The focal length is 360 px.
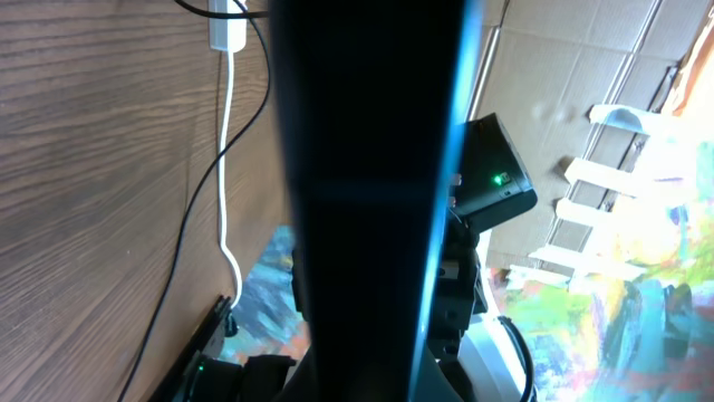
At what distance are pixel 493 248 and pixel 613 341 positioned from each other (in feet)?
1.75

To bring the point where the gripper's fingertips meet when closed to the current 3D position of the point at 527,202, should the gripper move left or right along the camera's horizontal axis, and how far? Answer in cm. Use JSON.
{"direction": "right", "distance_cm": 12.0}

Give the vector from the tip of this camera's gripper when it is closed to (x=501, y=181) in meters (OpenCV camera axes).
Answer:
(0.096, -0.047, 0.145)

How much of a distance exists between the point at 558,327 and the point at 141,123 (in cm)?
125.6

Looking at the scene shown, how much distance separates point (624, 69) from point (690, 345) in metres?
0.92

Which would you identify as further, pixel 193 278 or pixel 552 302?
pixel 552 302

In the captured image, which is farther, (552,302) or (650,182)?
(552,302)

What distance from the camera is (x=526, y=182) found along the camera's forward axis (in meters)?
0.24

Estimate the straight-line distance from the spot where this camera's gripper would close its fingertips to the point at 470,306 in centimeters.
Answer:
13.9

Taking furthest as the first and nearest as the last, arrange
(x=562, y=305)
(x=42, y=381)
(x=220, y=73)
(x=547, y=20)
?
(x=562, y=305)
(x=547, y=20)
(x=220, y=73)
(x=42, y=381)

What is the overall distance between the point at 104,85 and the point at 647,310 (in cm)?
140.8

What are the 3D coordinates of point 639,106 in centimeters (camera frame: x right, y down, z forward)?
(66.8, -22.5, 84.9)

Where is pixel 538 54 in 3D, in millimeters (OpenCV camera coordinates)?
(409, -334, 816)

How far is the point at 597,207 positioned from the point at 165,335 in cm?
103.0

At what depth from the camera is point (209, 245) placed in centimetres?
55.1

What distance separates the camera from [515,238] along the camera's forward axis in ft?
3.35

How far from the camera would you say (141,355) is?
0.41 meters

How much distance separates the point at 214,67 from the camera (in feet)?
1.51

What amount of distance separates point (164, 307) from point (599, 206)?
1030 mm

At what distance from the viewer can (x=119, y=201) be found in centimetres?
32.9

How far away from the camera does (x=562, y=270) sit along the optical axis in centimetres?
105.2

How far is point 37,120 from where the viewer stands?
0.768ft

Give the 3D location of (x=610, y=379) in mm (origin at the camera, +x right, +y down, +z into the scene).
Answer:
(851, 597, 1207)

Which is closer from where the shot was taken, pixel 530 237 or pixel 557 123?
pixel 557 123

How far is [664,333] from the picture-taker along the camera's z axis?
3.648 feet

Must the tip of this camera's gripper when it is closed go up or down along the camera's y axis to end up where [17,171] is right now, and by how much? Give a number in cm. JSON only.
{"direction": "up", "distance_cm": 5.3}

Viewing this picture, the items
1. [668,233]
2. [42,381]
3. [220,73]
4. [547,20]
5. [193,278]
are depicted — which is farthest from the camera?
[668,233]
